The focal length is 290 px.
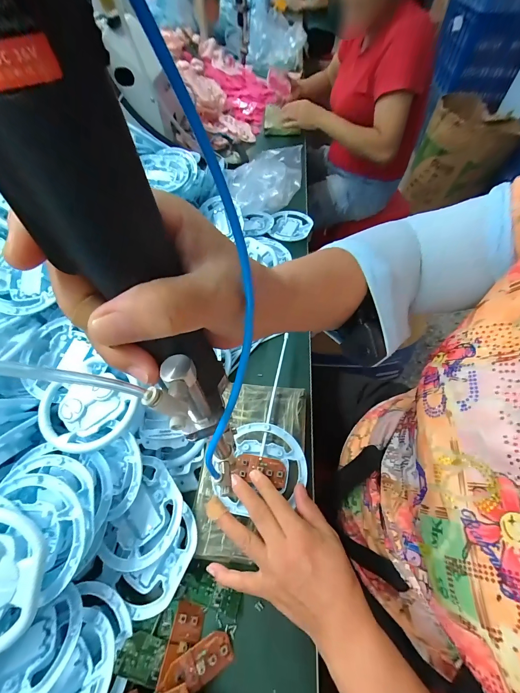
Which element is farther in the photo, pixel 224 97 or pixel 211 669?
pixel 224 97

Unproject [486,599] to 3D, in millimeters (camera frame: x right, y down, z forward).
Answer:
(122, 136, 156)

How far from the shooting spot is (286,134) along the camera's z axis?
0.952 m

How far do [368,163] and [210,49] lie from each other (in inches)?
28.42

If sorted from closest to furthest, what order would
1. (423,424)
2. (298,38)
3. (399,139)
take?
(423,424), (399,139), (298,38)

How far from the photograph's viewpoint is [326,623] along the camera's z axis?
0.804 ft

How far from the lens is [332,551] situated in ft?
0.878

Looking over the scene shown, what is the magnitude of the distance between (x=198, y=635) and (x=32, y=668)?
0.134 m

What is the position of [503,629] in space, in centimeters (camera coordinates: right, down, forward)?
(12.4, 14.4, 14.8)

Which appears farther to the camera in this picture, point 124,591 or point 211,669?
point 124,591

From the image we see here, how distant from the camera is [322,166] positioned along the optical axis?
3.688 ft

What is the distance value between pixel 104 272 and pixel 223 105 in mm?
1161

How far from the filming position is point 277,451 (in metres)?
0.346

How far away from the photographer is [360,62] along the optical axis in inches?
32.99

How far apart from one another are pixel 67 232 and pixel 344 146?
1.008m

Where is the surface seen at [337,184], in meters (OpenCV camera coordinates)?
(0.292, -0.613, 1.098)

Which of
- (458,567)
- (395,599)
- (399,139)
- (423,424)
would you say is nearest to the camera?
(458,567)

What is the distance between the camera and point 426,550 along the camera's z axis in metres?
0.212

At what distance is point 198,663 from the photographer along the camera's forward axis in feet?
0.855

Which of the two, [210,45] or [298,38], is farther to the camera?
[298,38]

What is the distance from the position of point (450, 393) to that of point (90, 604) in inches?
14.86

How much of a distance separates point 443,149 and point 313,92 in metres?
1.156

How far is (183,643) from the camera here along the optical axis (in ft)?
0.890
